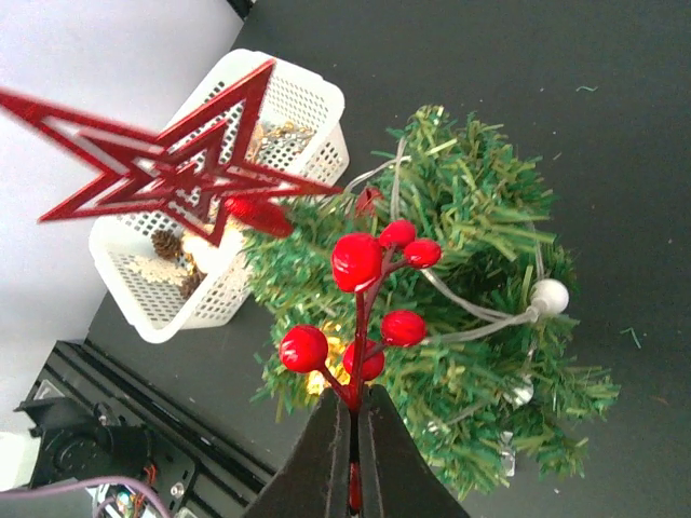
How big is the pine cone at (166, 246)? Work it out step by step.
Real span ≈ 4.3 cm
Edges: (166, 230), (166, 259)
Span in pixels = 259 - 230 = 29 px
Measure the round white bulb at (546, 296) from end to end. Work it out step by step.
Real span ≈ 1.6 cm
Edges: (531, 296), (568, 296)
Span in pixels = 568 - 531 = 37 px
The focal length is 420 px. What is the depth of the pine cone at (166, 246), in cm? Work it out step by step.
Distance from the camera = focal length × real span / span in pixels = 420 × 4.3 / 29 = 62.3 cm
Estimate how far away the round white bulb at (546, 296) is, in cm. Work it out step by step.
Distance from the camera = focal length × real span / span in pixels = 420 × 1.6 / 37 = 18.2 cm
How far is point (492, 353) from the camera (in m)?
0.178
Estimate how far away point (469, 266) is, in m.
0.187
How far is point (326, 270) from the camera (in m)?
0.181
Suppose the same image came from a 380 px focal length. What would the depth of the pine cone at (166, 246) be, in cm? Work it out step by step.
Distance from the camera = focal length × real span / span in pixels = 380 × 4.3 / 29 = 56.3 cm
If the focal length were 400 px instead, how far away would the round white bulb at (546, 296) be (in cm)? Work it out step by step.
Distance from the camera = focal length × real span / span in pixels = 400 × 1.6 / 37 = 17.3 cm
